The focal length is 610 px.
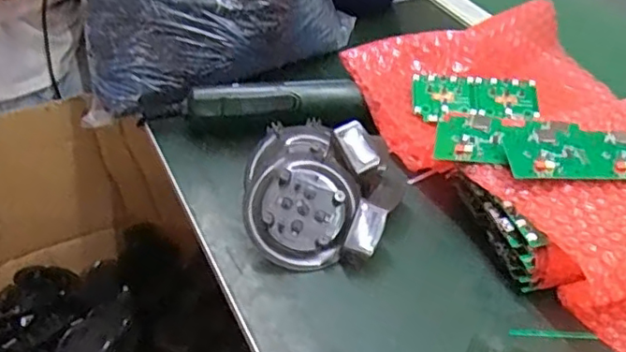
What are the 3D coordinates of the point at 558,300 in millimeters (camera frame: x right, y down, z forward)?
(176, 89, 418)

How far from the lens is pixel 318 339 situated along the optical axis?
0.408m

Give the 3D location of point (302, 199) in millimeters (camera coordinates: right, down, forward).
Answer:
(-7, 20, 470)

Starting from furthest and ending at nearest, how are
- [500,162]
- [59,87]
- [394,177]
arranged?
[59,87] → [394,177] → [500,162]

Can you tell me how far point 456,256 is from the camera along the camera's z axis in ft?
1.505

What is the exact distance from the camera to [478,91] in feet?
1.880

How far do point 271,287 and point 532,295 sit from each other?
0.190 metres

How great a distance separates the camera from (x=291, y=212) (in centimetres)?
46.4

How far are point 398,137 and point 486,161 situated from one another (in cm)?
11.2

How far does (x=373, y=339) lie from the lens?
0.407 m

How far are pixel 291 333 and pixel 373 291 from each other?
0.071 metres

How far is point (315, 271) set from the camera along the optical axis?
0.452 m

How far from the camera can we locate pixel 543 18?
0.591 meters

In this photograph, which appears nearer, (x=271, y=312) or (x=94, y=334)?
(x=271, y=312)

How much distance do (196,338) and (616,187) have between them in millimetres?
679

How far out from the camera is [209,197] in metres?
0.576

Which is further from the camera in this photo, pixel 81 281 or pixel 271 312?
pixel 81 281

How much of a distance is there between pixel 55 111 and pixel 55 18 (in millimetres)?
206

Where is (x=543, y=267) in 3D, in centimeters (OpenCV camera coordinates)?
(15.9, 6.3, 40.4)

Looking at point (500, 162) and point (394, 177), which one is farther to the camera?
point (394, 177)

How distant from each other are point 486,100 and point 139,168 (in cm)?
55.0

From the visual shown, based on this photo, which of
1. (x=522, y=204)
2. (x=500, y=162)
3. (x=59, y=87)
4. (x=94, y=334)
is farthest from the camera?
(x=59, y=87)

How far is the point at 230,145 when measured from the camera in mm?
574
